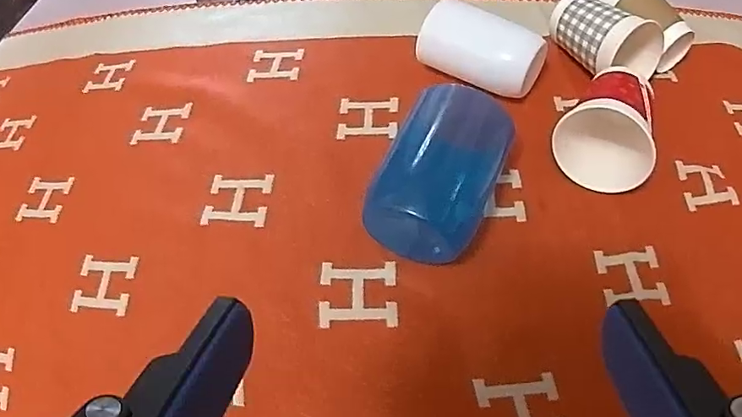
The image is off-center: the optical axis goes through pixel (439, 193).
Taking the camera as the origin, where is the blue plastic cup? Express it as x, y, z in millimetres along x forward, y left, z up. (293, 2, -24)
